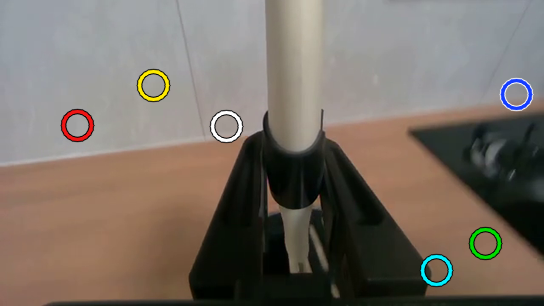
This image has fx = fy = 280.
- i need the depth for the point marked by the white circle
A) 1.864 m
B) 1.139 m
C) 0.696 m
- C
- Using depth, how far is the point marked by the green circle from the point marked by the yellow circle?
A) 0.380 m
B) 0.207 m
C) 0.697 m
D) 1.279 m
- C
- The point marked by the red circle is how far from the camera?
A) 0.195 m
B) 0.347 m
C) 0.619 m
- C
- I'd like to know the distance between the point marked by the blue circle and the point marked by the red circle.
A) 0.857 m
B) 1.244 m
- B
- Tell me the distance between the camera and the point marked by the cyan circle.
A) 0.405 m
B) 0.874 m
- A
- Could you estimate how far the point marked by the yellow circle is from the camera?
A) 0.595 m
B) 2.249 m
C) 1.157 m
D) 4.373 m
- A
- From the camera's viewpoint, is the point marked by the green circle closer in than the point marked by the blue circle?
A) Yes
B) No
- A
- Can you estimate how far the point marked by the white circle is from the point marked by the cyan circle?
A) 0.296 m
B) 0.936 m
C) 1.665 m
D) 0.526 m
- D
